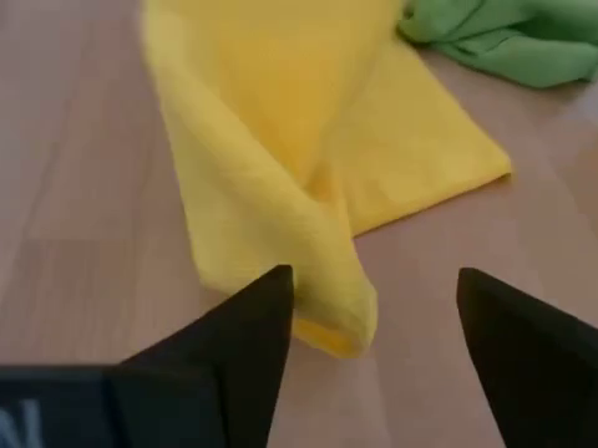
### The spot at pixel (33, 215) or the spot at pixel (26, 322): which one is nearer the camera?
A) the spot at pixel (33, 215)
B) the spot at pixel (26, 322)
B) the spot at pixel (26, 322)

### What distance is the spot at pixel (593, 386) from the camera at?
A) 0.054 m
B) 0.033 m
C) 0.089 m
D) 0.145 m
A) 0.054 m

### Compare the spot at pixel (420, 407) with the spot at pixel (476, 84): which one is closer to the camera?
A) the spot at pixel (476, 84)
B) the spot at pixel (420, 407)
B) the spot at pixel (420, 407)

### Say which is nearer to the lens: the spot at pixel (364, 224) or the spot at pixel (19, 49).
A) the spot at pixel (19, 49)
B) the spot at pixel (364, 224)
B) the spot at pixel (364, 224)

